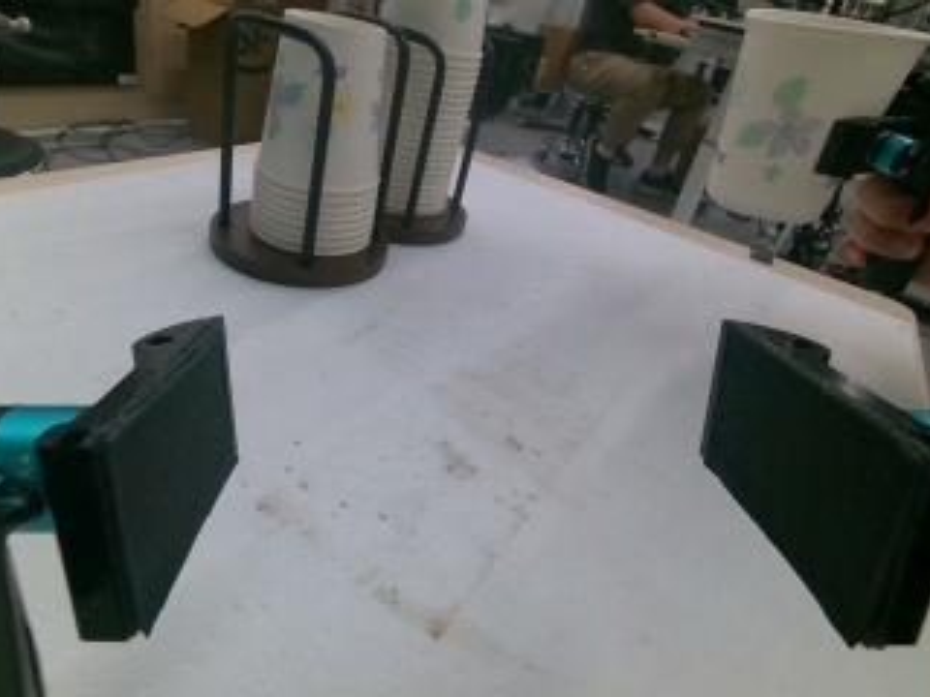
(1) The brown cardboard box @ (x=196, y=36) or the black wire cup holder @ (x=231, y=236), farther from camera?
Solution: The brown cardboard box
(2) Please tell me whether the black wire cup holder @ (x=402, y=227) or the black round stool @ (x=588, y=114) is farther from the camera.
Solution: The black round stool
